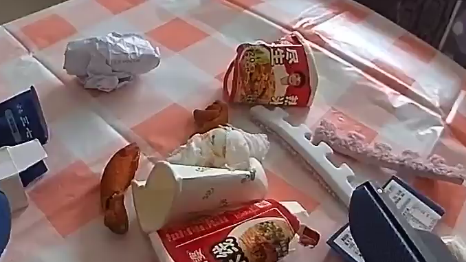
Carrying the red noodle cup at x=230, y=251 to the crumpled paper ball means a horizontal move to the left in the frame.
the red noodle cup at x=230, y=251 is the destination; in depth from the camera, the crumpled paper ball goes closer
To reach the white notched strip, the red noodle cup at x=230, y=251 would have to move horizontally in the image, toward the right.
